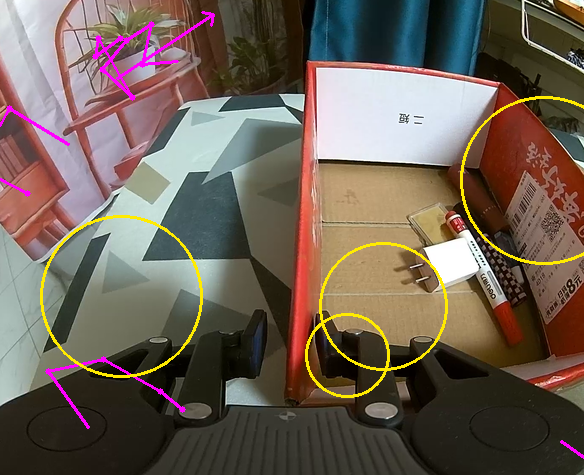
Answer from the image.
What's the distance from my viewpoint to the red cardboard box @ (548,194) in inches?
8.4 inches

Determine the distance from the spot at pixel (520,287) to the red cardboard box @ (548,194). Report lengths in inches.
3.5 inches

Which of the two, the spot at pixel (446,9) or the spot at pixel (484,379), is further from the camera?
the spot at pixel (446,9)

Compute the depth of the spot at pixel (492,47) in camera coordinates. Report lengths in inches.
32.8 inches

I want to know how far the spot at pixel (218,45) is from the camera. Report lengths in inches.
35.3 inches

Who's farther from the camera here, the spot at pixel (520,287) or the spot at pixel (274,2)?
the spot at pixel (274,2)

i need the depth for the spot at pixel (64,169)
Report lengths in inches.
26.8 inches

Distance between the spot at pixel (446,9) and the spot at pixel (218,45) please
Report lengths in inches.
29.6 inches

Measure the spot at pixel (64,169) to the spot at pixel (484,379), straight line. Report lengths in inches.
36.8 inches

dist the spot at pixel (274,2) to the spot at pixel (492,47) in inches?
32.5 inches

